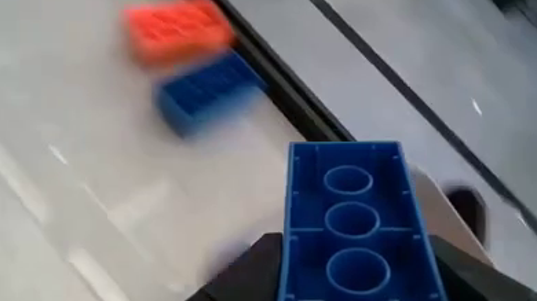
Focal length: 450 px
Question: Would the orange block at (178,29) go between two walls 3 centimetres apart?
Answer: no

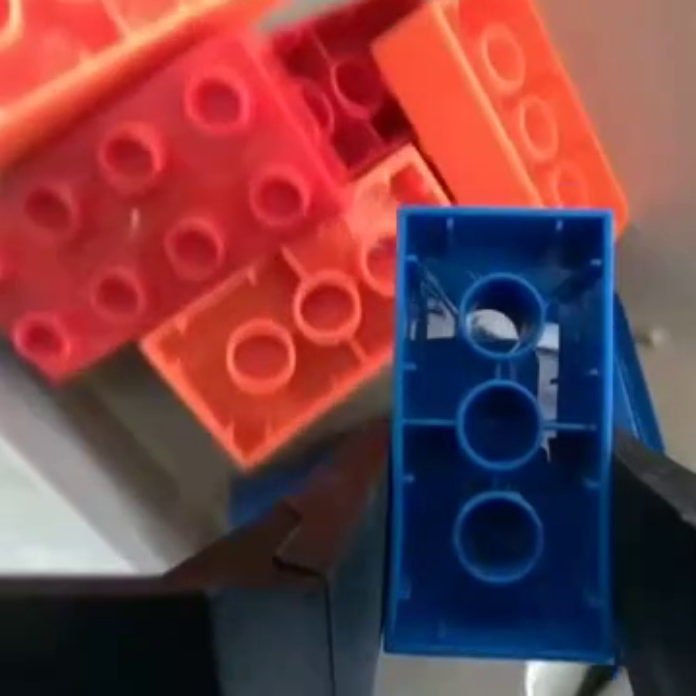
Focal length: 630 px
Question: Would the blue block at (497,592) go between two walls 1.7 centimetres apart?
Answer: no

